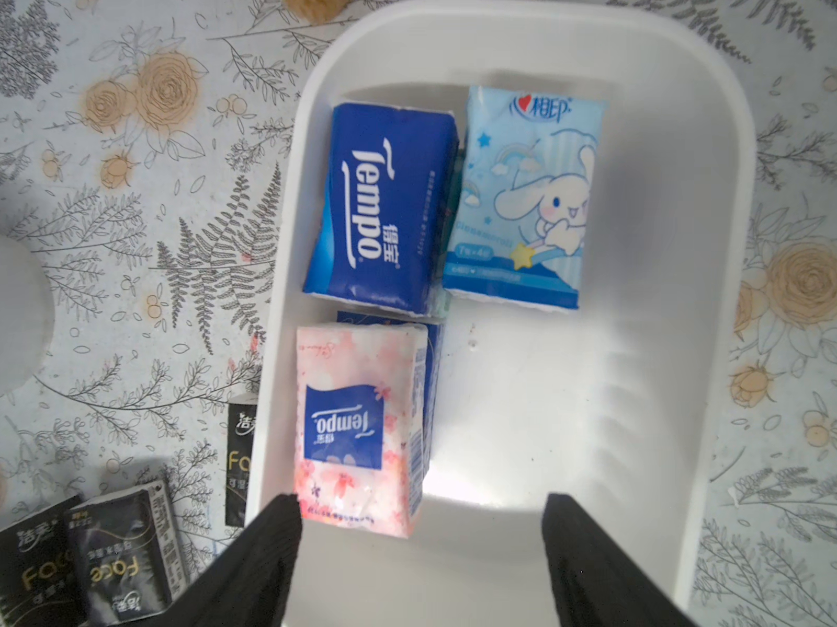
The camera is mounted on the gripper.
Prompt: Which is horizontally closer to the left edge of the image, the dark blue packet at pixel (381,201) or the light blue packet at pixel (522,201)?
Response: The dark blue packet

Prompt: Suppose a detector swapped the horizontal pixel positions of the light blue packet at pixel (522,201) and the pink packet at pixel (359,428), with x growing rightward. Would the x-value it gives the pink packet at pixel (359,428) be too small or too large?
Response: Too large

